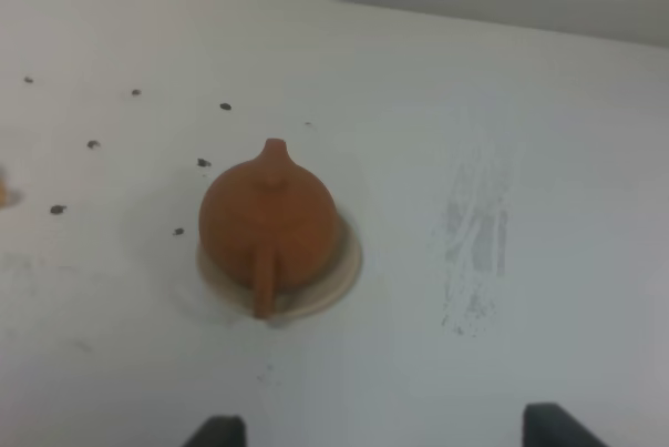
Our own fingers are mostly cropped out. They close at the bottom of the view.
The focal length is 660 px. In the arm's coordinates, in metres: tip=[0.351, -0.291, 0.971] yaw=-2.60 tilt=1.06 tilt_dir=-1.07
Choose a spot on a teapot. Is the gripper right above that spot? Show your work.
Teapot: at (268, 220)
Spot straight below the gripper: below the image
Gap right in the image ~ -0.041 m
Gap up in the image ~ 0.219 m
Image right, in the arm's axes = (cos(yaw), sin(yaw)) = (cos(-2.60), sin(-2.60)) = (-0.857, -0.516)
Image up, in the arm's axes = (-sin(yaw), cos(yaw)) = (0.516, -0.857)
Move = gap right * image right + gap up * image up = -0.041 * (-0.857, -0.516) + 0.219 * (0.516, -0.857) = (0.148, -0.167) m
Goal = tip + move = (0.351, -0.291) + (0.148, -0.167) = (0.499, -0.458) m
Distance to move = sqrt(0.148**2 + (-0.167)**2) = 0.223 m
Lined up (within 0.02 m)? 0.223 >= 0.02, so no
